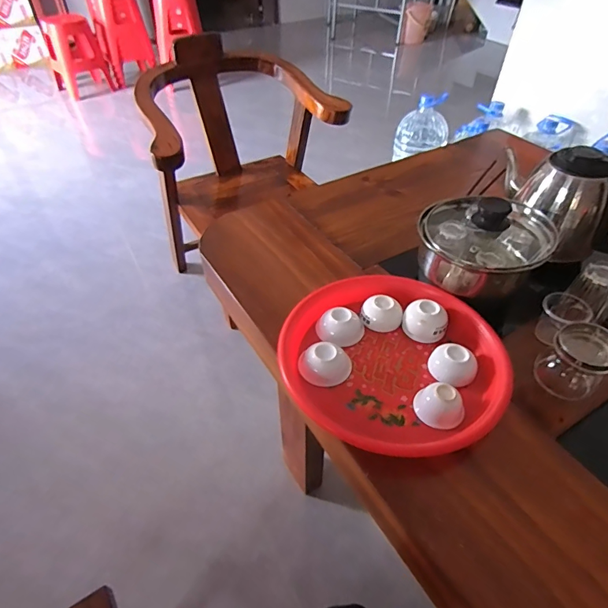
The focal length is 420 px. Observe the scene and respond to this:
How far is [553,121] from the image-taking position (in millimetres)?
1689

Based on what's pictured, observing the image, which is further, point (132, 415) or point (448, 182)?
point (132, 415)

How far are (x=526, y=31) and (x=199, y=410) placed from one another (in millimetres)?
1979

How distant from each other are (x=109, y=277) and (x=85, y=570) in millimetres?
1127

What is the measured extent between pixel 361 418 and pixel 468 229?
0.285m

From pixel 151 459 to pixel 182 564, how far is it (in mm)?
292

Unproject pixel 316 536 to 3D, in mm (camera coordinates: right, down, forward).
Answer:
(31, 582, 1016)

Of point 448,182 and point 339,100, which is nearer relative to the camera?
point 448,182

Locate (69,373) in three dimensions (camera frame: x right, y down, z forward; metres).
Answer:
(-0.790, 0.234, 1.366)

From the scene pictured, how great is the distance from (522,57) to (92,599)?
7.525 feet

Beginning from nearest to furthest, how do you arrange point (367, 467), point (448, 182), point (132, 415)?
point (367, 467) → point (448, 182) → point (132, 415)

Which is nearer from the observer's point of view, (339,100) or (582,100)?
(339,100)

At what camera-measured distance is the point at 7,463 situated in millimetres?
1148

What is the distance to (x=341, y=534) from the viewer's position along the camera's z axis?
103.0 cm

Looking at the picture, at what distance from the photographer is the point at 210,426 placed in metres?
1.215

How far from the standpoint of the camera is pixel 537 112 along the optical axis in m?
1.883

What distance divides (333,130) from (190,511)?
2.303 metres

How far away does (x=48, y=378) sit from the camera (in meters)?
1.354

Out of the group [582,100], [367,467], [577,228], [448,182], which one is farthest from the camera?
[582,100]

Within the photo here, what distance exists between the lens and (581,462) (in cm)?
43.8

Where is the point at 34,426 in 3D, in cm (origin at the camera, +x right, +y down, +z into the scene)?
(-82.6, 37.6, 123.3)

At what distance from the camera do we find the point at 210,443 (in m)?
1.171

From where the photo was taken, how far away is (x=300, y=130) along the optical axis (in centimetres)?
149.6
